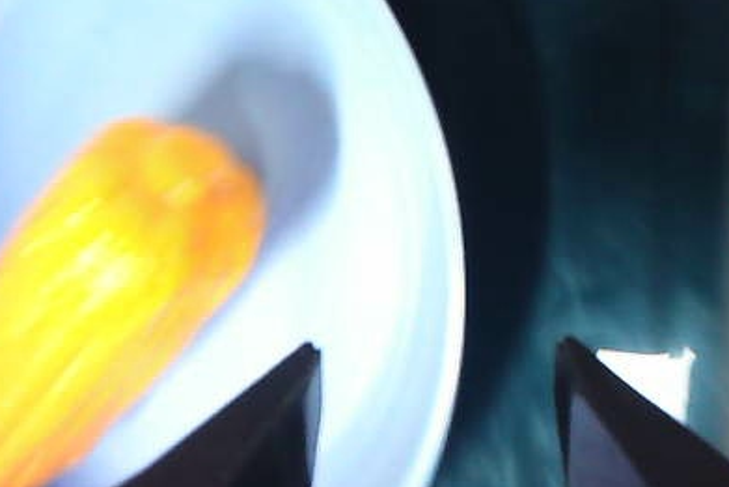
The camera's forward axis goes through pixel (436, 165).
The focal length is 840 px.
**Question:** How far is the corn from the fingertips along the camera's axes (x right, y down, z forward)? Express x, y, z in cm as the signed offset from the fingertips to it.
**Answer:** -6.1, -1.3, 4.3

